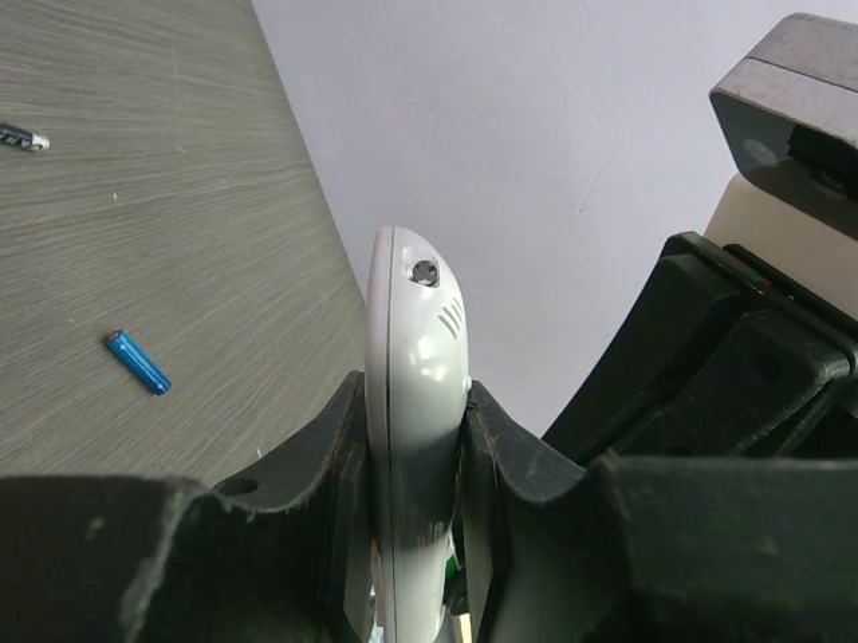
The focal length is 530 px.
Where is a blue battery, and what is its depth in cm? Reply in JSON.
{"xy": [117, 340], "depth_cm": 27.2}
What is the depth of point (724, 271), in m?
0.14
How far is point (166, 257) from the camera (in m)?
0.34
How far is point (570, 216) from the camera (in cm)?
68.0
